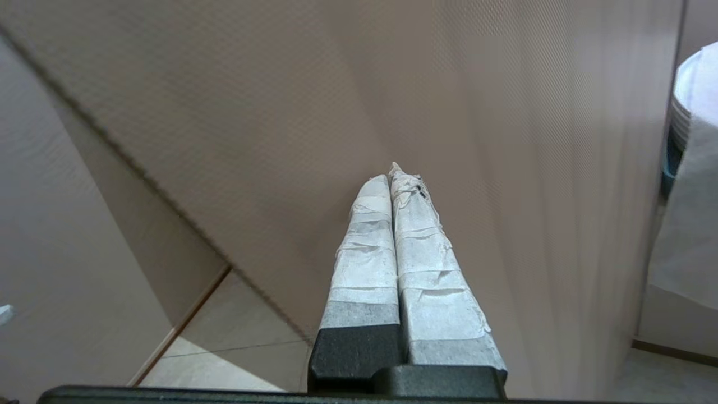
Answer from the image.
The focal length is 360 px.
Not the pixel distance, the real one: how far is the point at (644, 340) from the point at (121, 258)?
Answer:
137.2 cm
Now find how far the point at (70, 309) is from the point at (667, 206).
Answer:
138.4 cm
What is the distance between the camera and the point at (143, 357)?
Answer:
120.0 cm
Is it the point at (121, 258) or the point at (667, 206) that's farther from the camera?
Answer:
The point at (121, 258)
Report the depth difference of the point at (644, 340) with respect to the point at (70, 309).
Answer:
-33.9 cm
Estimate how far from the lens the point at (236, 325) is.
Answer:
120.8 cm
